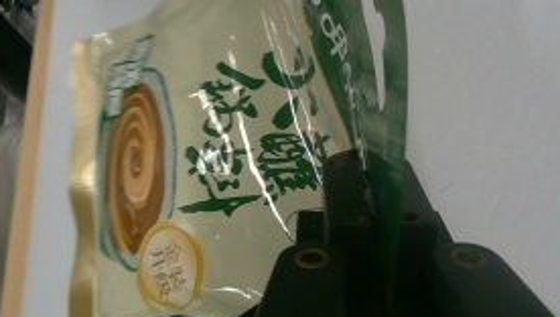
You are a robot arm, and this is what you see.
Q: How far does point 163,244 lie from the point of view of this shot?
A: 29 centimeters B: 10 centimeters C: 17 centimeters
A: C: 17 centimeters
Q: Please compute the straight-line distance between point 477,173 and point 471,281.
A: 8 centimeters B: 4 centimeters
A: A: 8 centimeters
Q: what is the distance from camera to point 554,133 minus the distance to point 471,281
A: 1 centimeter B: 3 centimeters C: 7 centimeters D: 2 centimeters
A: C: 7 centimeters
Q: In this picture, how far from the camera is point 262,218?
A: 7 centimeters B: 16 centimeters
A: B: 16 centimeters
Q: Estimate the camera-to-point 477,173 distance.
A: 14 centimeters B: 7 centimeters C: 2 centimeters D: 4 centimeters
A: A: 14 centimeters
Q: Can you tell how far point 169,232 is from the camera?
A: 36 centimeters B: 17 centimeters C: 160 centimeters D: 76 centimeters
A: B: 17 centimeters
